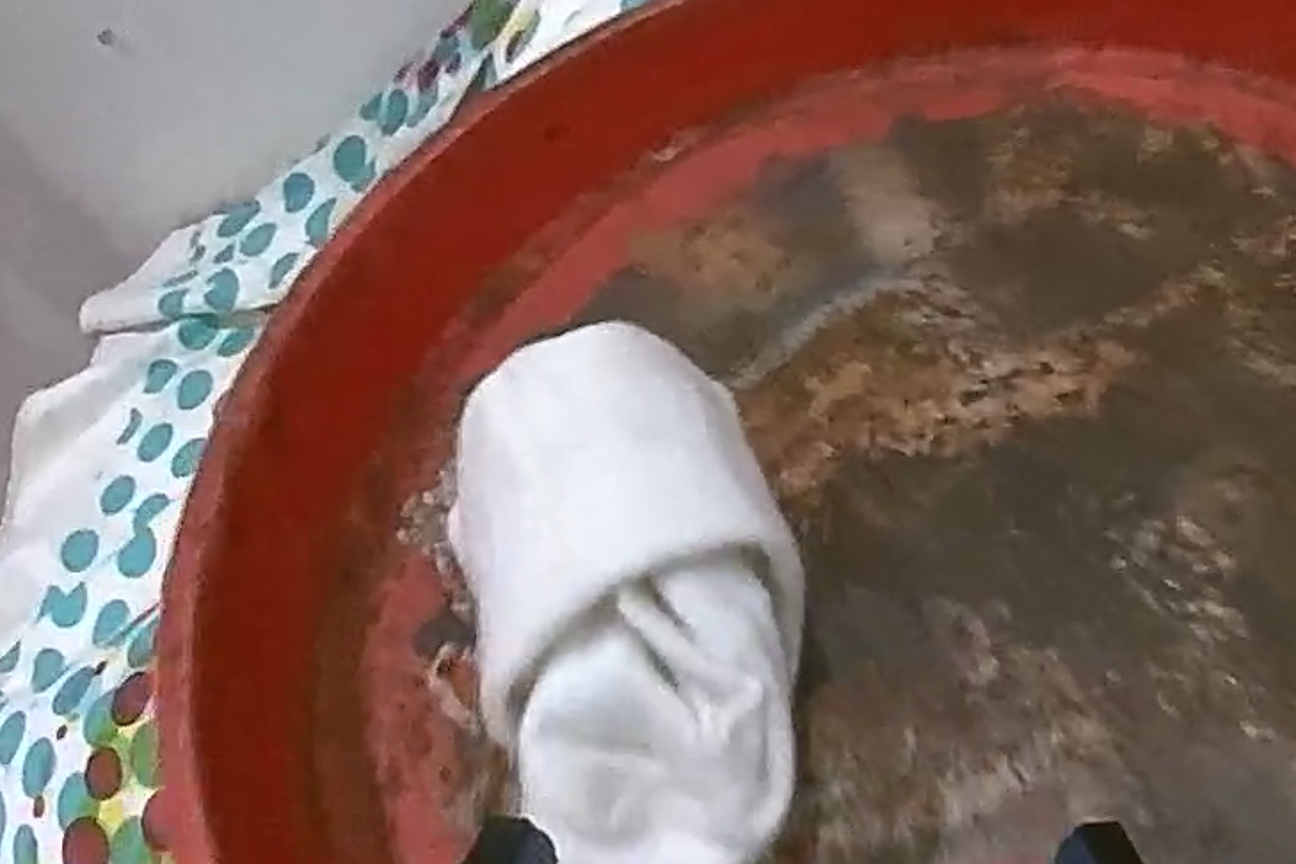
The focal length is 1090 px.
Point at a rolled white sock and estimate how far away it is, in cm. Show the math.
Location: (635, 601)
Endpoints: (475, 644), (804, 576)
Apparent span = sqrt((804 - 475)^2 + (644 - 576)^2) = 336 px
Real span ≈ 4.9 cm
Distance from the camera = focal length * real span / apparent span = 1090 * 4.9 / 336 = 15.9 cm
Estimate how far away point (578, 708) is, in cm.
15.0
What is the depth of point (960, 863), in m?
0.17
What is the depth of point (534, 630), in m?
0.15
